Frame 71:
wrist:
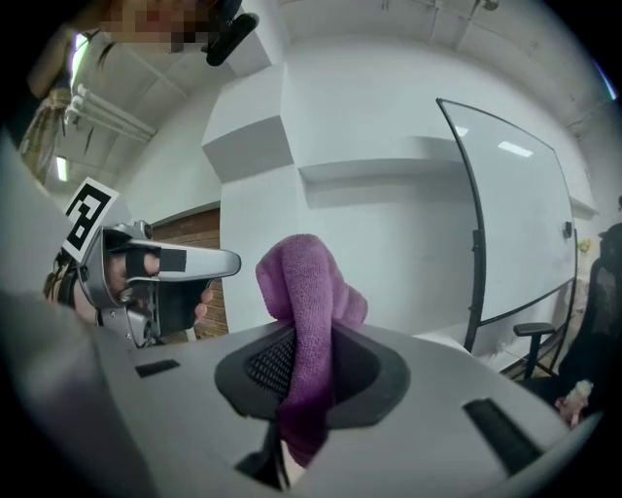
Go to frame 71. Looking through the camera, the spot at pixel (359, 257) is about 68.9 cm away.
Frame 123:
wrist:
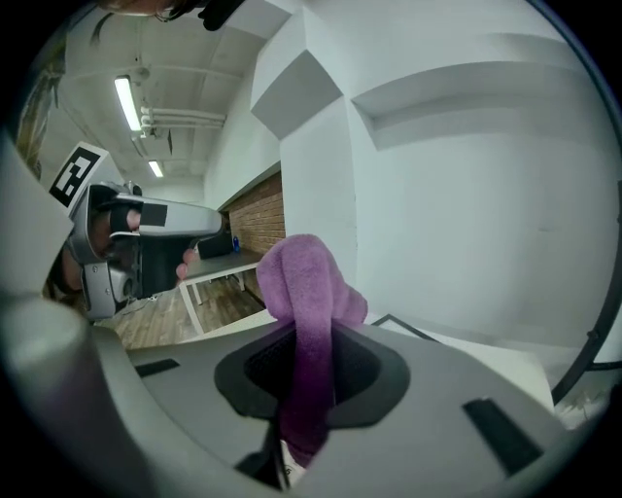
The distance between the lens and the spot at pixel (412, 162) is 41.5 cm.
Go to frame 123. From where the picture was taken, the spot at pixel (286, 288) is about 9.8 cm away.
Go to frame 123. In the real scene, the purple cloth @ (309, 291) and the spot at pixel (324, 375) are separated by 6.0 cm, point to point.
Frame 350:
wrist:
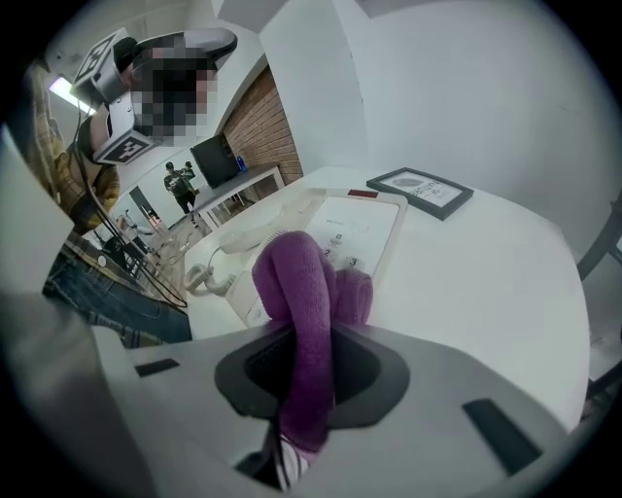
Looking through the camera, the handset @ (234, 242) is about 23.9 cm away.
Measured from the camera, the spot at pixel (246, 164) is 180.5 cm away.
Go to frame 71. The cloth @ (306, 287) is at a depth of 9.2 cm.
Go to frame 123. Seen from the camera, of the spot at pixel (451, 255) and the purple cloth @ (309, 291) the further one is the spot at pixel (451, 255).
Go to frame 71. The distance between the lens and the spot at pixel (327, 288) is 9.5 cm.
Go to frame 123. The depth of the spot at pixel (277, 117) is 51.6 cm.
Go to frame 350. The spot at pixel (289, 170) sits 117.1 cm from the camera.
